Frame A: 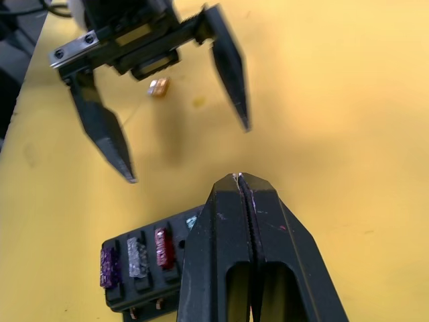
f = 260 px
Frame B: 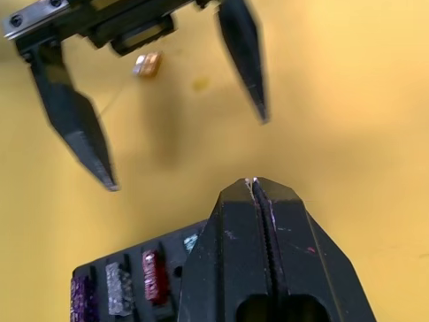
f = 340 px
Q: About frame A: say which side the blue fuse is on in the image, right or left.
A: left
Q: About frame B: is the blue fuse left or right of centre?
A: left
